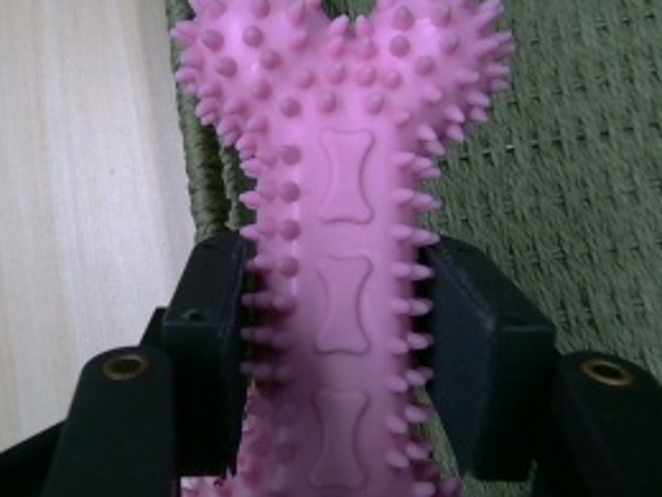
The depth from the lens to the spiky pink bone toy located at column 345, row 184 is 7.8 centimeters.
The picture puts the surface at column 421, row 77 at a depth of 7.9 centimeters.
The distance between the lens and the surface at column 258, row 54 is 7.8 centimeters.
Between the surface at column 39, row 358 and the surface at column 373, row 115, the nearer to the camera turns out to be the surface at column 373, row 115.
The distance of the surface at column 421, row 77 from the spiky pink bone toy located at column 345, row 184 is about 1.9 centimeters.
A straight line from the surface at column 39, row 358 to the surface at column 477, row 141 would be 23.1 centimeters long.
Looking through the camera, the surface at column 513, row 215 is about 25.4 centimeters away.
